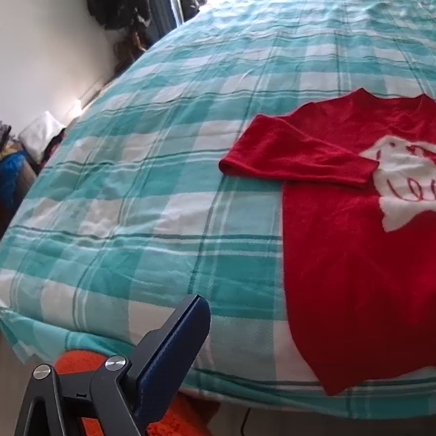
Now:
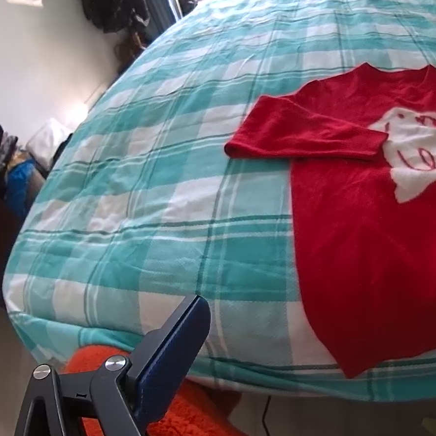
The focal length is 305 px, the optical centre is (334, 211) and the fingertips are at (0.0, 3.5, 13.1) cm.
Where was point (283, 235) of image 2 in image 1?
[273, 256]
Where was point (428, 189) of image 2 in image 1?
[415, 219]
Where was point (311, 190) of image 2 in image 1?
[302, 213]
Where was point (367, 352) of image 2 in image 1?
[348, 372]
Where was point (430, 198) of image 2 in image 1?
[416, 228]
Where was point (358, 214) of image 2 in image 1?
[346, 240]
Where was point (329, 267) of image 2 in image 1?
[317, 289]
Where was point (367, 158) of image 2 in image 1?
[358, 185]
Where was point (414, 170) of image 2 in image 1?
[402, 200]
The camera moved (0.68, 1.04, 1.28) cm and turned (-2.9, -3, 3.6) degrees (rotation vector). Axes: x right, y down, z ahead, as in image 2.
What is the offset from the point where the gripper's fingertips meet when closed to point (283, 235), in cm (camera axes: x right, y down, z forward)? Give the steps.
Match in image 1: (273, 256)
Lens distortion: small
With the camera's turn undone = (273, 256) rotated by (2.9, 3, -3.6) degrees = (292, 243)
Shift in x = 292 - 283 = 9 px, too small to triangulate
Depth ~ 31.3 cm
Right of the camera = (x - centre x) * depth / focal length = (283 - 334) * 31.3 / 305 = -5.2 cm
Down from the camera = (y - centre y) * depth / focal length = (235 - 211) * 31.3 / 305 = 2.5 cm
From the fingertips = (right, down, depth) - fingertips = (-5.2, 2.5, 31.3) - (0.0, 3.5, 13.1) = (-5.2, -1.0, 18.2) cm
Between the fingers? no
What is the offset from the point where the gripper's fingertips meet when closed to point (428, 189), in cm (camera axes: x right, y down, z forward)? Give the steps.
Match in image 1: (415, 219)
Lens distortion: small
With the camera's turn undone = (415, 219) rotated by (2.9, 3, -3.6) degrees = (432, 198)
Shift in y = 198 - 189 = 9 px, too small to triangulate
Depth ~ 32.7 cm
Right of the camera ~ 10.4 cm
Down from the camera ~ -2.4 cm
From the fingertips = (right, down, depth) - fingertips = (10.4, -2.4, 32.7) - (0.0, 3.5, 13.1) = (10.4, -5.9, 19.6) cm
Between the fingers? no
